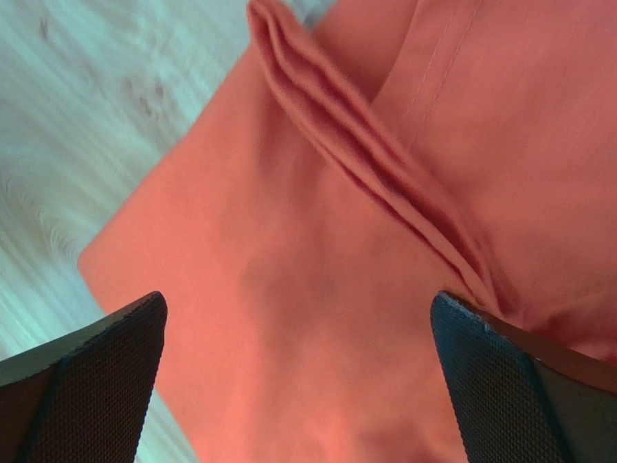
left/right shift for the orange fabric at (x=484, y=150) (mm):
57 right
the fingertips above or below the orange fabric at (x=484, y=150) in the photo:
below
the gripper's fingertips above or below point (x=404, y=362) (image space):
above
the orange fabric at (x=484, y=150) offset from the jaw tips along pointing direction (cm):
2.9
